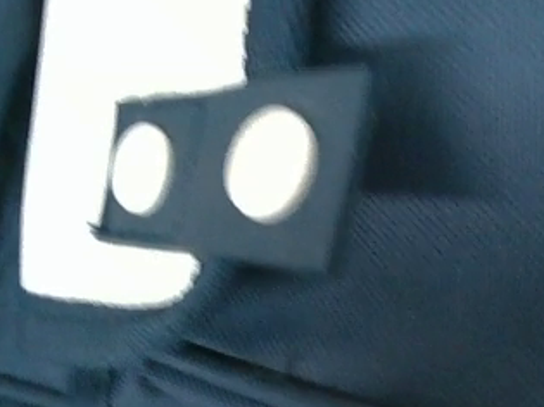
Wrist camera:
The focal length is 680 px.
1. how far between the spot at (x=259, y=175) and the spot at (x=517, y=254)
Answer in inches. Tell me briefly.
~1.4 inches
2. how much behind the spot at (x=517, y=254) is the spot at (x=92, y=292)
Answer in inches. Tell me briefly.
The spot at (x=92, y=292) is farther by 1.5 inches.
3. Depth of the spot at (x=290, y=259) from the viewer (inches)? Tell me briefly.
The camera is 3.3 inches from the spot at (x=290, y=259).
4. What is the distance between the camera and the spot at (x=71, y=64) (inches)? Tell me briefly.
I'd say 5.3 inches.
5. Checking: how far is the spot at (x=313, y=135) from my camera right now (inches)? Tell me briefly.
3.4 inches, roughly.
6. Estimate how far from the lens the spot at (x=335, y=38) is. Answer in inches. Tell me briefly.
It's 4.0 inches away.
7. Between the spot at (x=335, y=38) and the spot at (x=71, y=64), what's the distance (inches)? Tell me briefly.
2.2 inches
8. Calculate the distance from the spot at (x=290, y=259) to the spot at (x=92, y=292). Answer in inches. Tell me briefly.
2.1 inches
